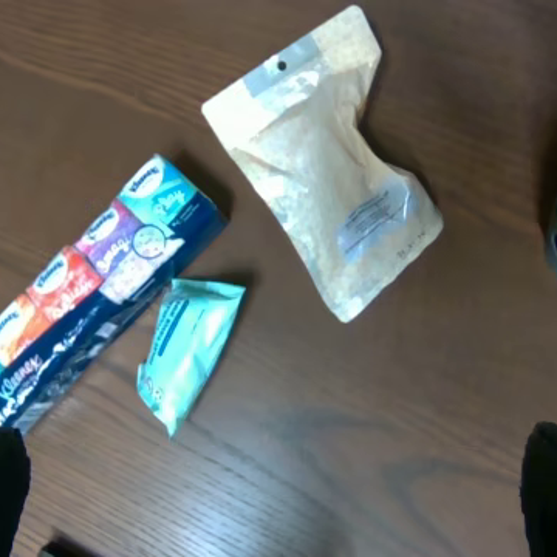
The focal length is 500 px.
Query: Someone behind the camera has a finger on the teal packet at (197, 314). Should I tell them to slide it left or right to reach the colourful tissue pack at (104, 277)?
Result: Left
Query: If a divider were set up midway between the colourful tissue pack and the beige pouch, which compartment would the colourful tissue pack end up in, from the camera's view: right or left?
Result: Left
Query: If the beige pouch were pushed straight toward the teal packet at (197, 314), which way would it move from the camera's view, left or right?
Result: Left
